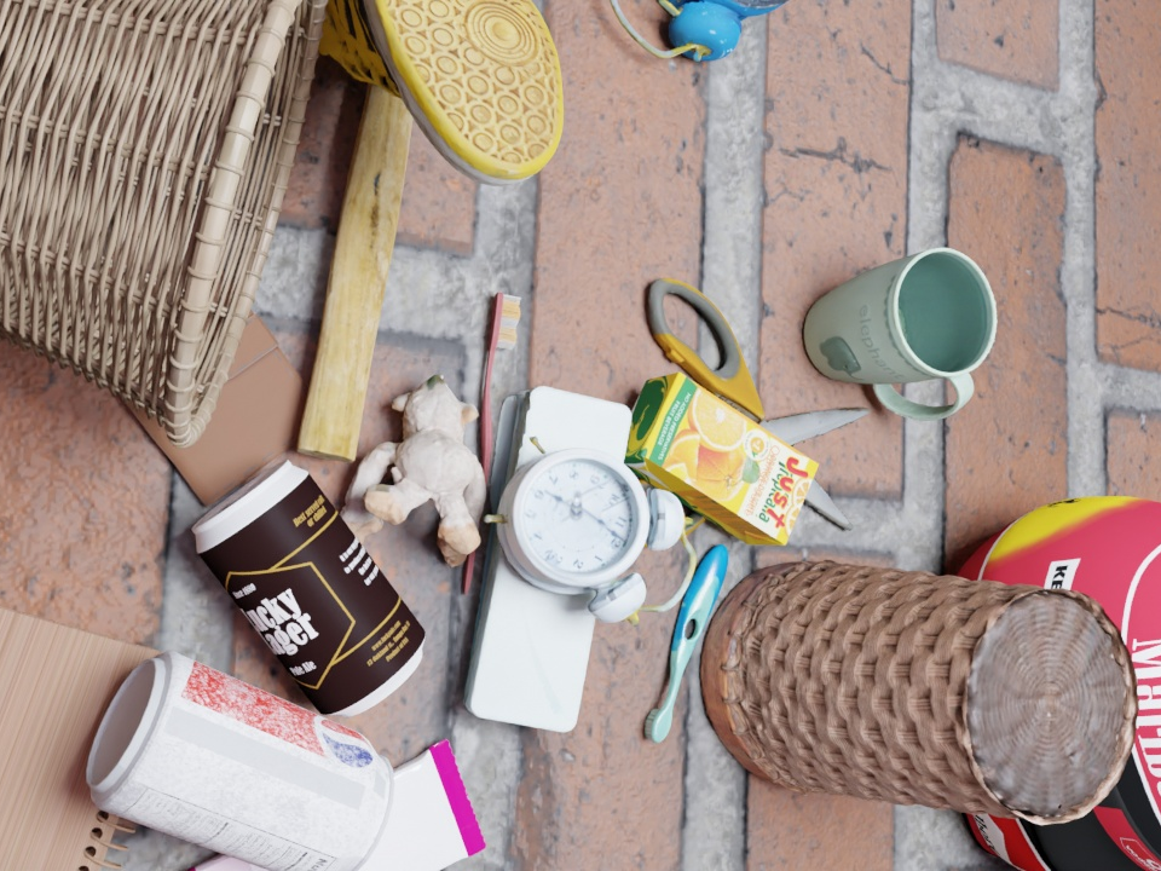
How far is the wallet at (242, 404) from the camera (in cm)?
61.0
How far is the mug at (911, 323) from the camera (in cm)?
74.1
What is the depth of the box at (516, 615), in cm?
66.0
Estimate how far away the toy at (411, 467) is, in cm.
63.2
